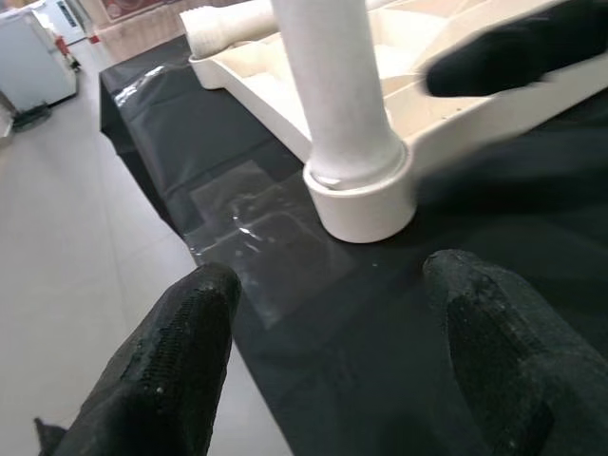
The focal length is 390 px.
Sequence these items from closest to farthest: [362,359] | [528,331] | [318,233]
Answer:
[528,331]
[362,359]
[318,233]

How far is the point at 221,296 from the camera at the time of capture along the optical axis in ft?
0.28

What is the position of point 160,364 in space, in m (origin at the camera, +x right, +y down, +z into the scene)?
(-0.024, 0.023, 0.063)

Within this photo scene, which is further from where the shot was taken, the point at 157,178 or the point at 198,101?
the point at 198,101

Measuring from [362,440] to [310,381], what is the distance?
3.3cm

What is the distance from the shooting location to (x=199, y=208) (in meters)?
0.28

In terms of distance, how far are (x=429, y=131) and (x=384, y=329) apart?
0.11m

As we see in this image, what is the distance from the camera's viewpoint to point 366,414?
0.15 m

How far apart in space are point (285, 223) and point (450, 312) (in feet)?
0.56

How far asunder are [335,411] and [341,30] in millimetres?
149

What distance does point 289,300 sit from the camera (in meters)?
0.20

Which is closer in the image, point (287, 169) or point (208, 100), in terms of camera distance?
point (287, 169)

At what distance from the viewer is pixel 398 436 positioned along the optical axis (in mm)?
141

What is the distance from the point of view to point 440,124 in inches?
8.11

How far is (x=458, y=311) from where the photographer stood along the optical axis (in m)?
0.08

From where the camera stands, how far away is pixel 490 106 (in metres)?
0.21

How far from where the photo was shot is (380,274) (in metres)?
0.20

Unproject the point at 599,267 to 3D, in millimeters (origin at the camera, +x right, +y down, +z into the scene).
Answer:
(126, 18, 162)

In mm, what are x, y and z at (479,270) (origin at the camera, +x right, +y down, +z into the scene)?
(37, 9, 80)

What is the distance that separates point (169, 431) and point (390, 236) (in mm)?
166

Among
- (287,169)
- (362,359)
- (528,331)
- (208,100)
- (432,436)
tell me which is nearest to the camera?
(528,331)

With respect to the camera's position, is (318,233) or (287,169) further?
(287,169)

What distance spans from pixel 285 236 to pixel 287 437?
0.12 m
